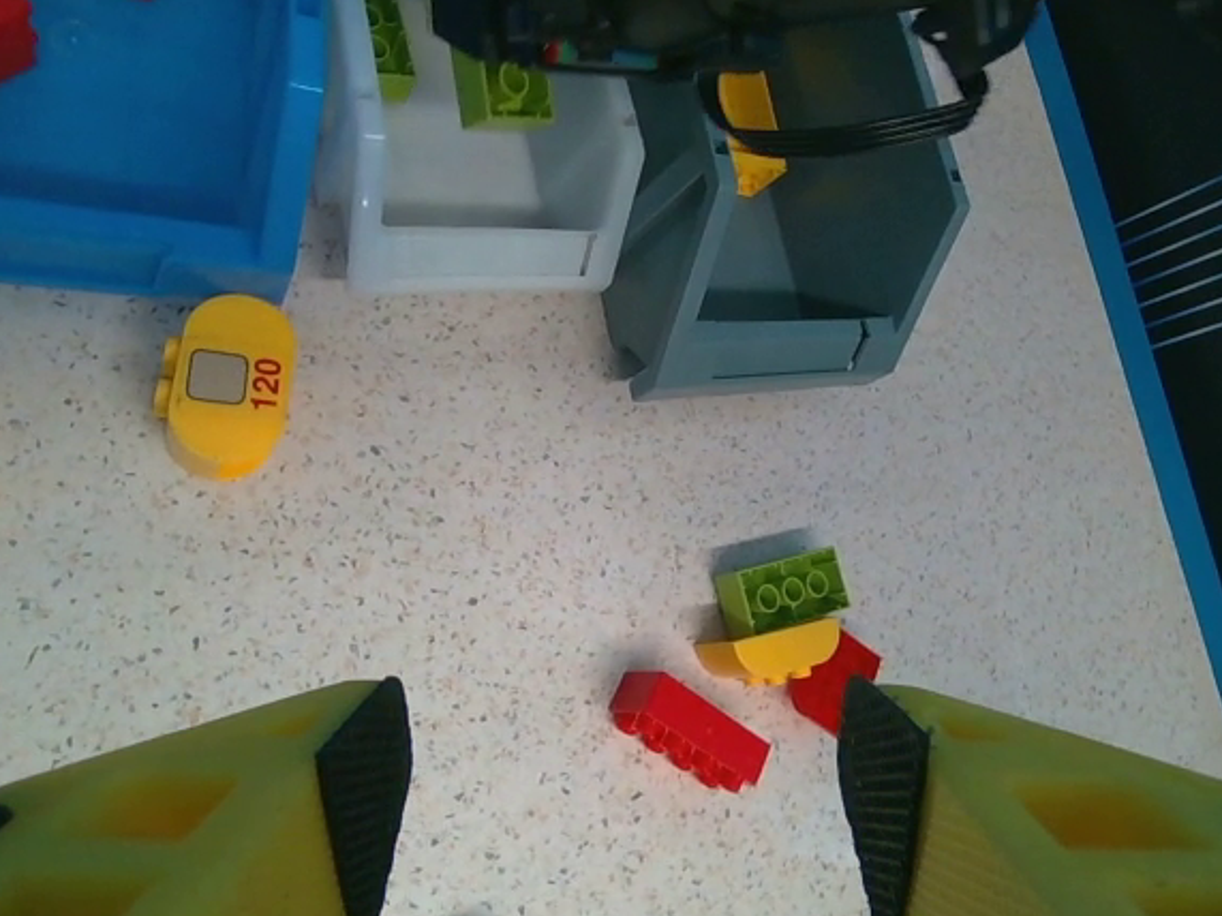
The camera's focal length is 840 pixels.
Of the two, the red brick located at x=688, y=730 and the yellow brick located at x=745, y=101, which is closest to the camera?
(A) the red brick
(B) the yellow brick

(A)

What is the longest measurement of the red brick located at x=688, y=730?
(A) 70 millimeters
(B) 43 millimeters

(A)

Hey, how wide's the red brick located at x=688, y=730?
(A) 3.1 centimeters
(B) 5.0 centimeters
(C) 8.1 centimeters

(A)

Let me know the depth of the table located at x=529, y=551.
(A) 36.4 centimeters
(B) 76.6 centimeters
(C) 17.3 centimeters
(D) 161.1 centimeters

(A)

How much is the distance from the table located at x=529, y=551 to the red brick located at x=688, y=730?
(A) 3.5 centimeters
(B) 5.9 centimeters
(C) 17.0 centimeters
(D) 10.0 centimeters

(D)

